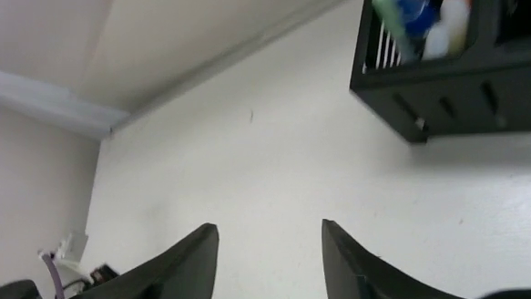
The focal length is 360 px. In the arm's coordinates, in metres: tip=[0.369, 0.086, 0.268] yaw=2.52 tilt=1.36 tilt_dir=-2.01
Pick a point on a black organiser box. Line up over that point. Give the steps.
Black organiser box: at (508, 82)
Going straight down, the gripper lands at: (449, 287)
Gap right in the image: about 0.091 m
Gap up in the image: about 0.107 m
Image right, in the arm's axes = (cos(yaw), sin(yaw)) = (cos(2.52), sin(2.52)) = (-0.813, 0.582)
Image up, in the arm's axes = (-sin(yaw), cos(yaw)) = (-0.582, -0.813)
Move = gap right * image right + gap up * image up = 0.091 * (-0.813, 0.582) + 0.107 * (-0.582, -0.813) = (-0.136, -0.034) m
New position = tip + move = (0.369, 0.086) + (-0.136, -0.034) = (0.233, 0.052) m
Length of the move = sqrt((-0.136)^2 + (-0.034)^2) = 0.140 m
Lined up already (within 0.02 m)? 0.140 >= 0.02, so no
